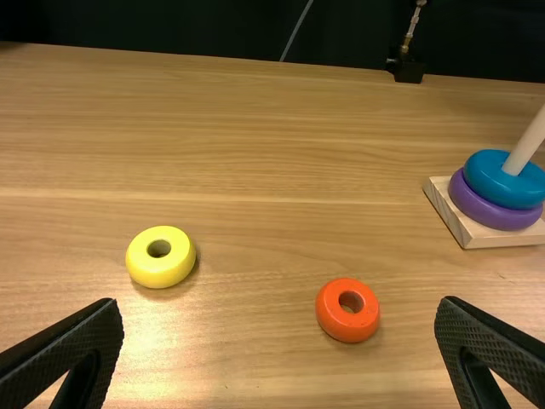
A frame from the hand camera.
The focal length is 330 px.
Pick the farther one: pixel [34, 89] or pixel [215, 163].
pixel [34, 89]
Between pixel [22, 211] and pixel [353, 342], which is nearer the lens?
pixel [353, 342]
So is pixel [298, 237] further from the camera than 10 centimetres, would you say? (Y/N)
Y
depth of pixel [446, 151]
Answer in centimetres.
41.1 centimetres
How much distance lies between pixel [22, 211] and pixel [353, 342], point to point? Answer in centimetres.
28.0 centimetres
